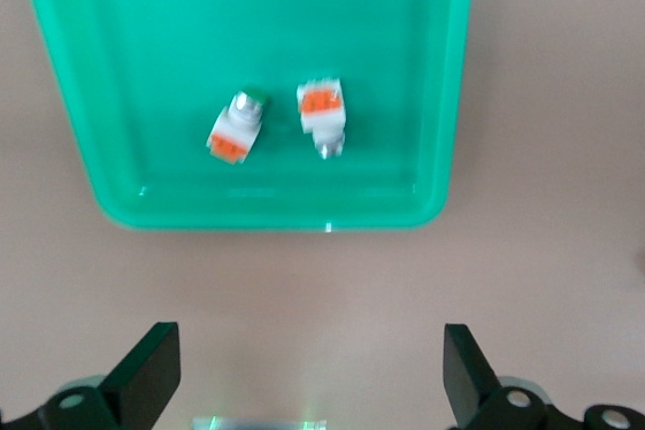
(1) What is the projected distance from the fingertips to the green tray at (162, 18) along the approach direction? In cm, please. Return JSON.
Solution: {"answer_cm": 22.1}
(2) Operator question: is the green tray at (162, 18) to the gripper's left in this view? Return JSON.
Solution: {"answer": true}
